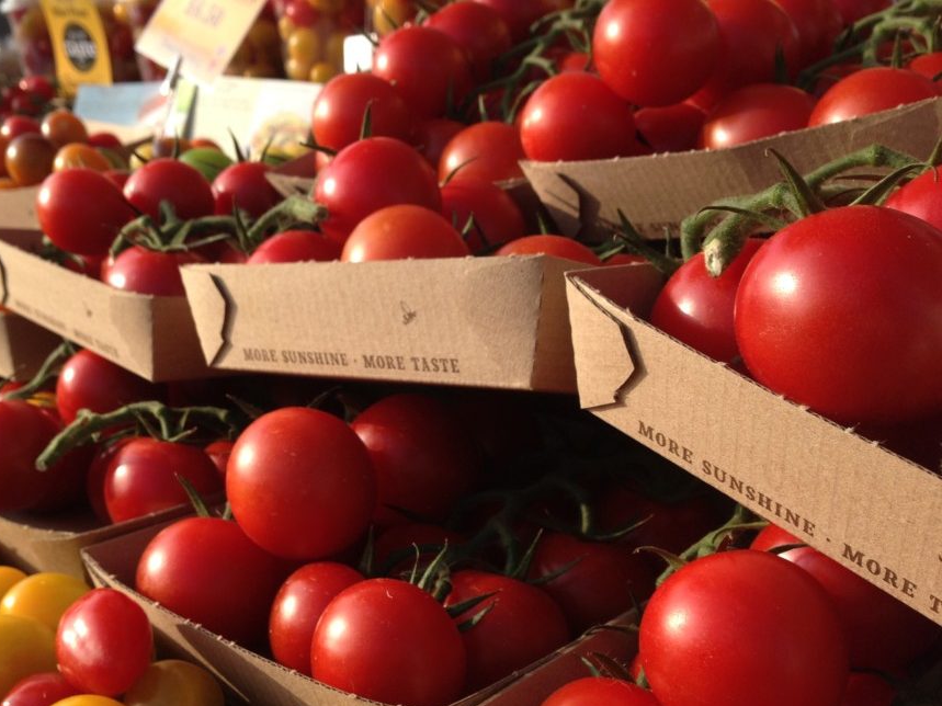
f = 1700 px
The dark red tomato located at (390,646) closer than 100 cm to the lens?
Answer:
Yes
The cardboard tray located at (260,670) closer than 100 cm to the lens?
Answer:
Yes
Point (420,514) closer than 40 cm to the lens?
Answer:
No
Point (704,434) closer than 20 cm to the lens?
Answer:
No
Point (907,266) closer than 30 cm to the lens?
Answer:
No
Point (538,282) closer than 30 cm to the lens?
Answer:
No
